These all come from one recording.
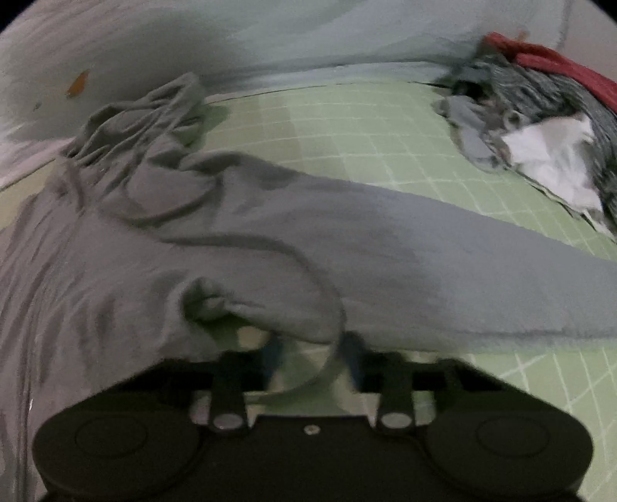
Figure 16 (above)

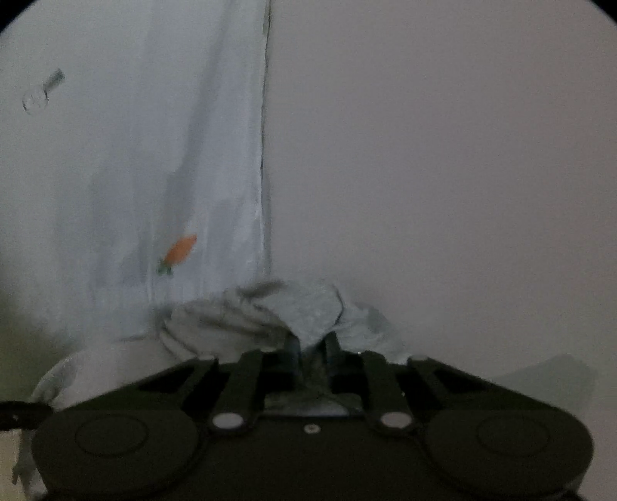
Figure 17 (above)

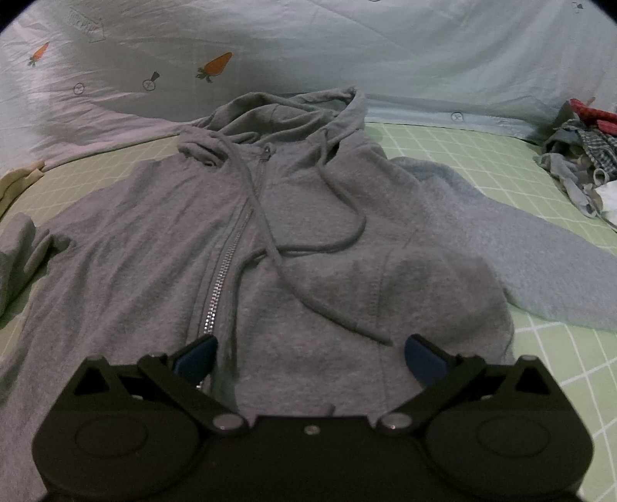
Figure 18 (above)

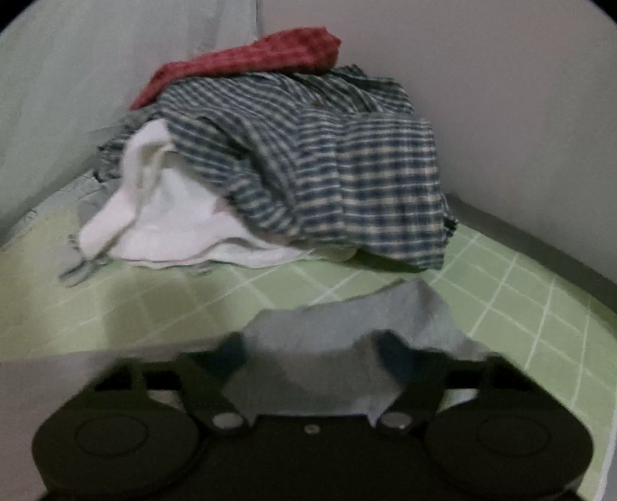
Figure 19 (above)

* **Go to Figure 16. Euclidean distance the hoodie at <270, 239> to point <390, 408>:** 16.0cm.
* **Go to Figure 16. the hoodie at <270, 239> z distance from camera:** 20.4cm.
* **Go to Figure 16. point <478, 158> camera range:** 29.1cm.
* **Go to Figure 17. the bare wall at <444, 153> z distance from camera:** 16.1cm.
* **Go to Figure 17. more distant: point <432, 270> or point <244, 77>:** Point <244, 77>.
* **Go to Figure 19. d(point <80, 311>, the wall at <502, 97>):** 44.8cm.
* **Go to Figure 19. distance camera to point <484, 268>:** 21.7cm.
